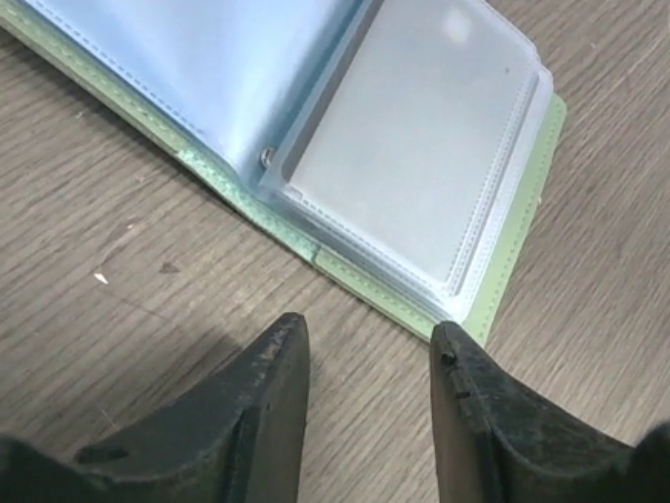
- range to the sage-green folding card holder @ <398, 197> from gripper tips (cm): 4
